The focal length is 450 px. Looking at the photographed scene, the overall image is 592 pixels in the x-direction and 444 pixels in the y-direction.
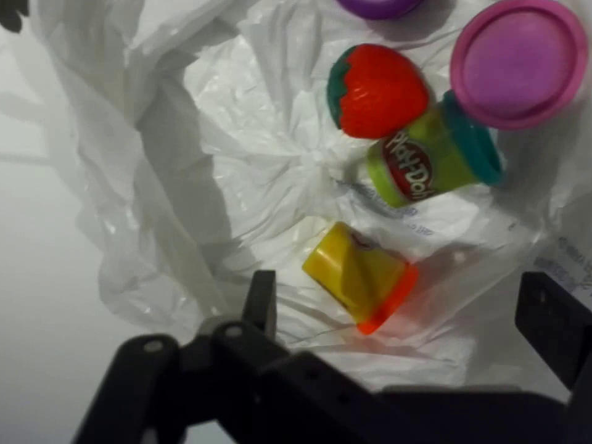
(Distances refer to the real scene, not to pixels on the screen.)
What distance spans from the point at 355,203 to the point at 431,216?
0.046 meters

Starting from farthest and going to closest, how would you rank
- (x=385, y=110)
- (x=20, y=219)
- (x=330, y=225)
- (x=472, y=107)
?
1. (x=20, y=219)
2. (x=330, y=225)
3. (x=385, y=110)
4. (x=472, y=107)

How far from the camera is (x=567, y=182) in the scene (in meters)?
0.203

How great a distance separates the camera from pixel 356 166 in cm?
26.1

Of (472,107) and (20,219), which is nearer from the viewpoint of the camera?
(472,107)

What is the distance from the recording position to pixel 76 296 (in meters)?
0.386

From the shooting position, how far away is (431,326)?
0.816 feet

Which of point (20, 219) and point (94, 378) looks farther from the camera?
point (94, 378)

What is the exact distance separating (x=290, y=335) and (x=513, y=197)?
0.166m

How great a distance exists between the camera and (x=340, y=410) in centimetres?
8.1

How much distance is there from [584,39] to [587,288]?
0.098m

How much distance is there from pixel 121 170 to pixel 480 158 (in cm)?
17.5

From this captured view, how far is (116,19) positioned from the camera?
227 mm

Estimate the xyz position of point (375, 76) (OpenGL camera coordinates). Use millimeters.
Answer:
(37, 68, -210)

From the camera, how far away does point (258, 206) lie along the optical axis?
0.290m

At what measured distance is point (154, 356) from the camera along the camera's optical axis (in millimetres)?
104

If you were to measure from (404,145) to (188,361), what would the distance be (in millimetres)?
153

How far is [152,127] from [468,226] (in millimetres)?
204

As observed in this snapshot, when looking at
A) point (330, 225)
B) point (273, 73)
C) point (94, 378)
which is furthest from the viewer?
point (94, 378)

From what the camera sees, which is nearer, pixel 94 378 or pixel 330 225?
pixel 330 225

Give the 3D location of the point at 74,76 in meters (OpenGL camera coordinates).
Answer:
(-0.100, 0.066, -0.210)

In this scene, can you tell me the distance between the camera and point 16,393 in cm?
47.0

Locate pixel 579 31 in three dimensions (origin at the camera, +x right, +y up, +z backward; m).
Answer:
(0.107, 0.072, -0.167)
